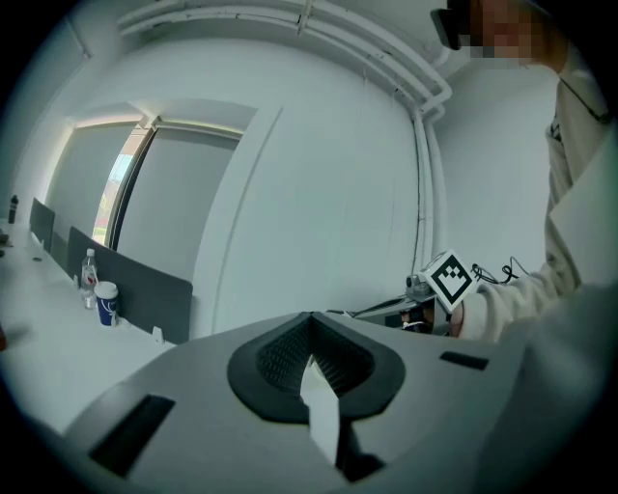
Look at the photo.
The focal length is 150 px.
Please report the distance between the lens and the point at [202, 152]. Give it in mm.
617mm
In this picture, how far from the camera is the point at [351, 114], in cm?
71.1cm
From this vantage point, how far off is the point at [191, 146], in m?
0.595m
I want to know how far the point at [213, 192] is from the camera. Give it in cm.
64.0cm
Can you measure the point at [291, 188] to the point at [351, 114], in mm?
683mm
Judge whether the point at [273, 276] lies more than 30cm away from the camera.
Yes
